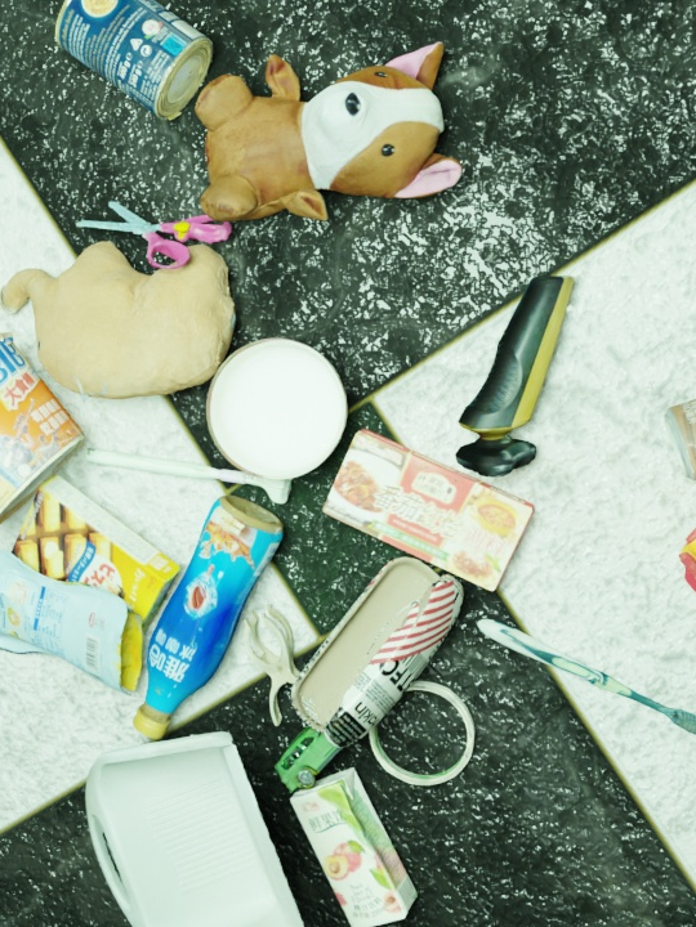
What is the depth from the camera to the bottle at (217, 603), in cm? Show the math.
Edges: (257, 504), (143, 735)
Physical span parallel to the image plane ≈ 21.9 cm
Apparent span = √((257 - 143)² + (735 - 504)²) = 258 px
Focal length ≈ 1180 px
Depth = focal length · physical span / apparent span = 1180 · 21.9 / 258 = 100.2 cm
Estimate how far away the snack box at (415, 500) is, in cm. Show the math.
Edges: (339, 469), (516, 550)
Physical span parallel to the image plane ≈ 15.7 cm
Apparent span = √((516 - 339)² + (550 - 469)²) = 195 px
Depth = focal length · physical span / apparent span = 1180 · 15.7 / 195 = 95.0 cm
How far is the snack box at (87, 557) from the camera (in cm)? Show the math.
Edges: (29, 509), (163, 595)
Physical span parallel to the image plane ≈ 13.9 cm
Apparent span = √((163 - 29)² + (595 - 509)²) = 159 px
Depth = focal length · physical span / apparent span = 1180 · 13.9 / 159 = 103.2 cm
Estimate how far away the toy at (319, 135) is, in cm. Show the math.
Edges: (204, 190), (462, 170)
Physical span parallel to the image plane ≈ 20.0 cm
Apparent span = √((462 - 204)² + (190 - 170)²) = 259 px
Depth = focal length · physical span / apparent span = 1180 · 20.0 / 259 = 91.1 cm
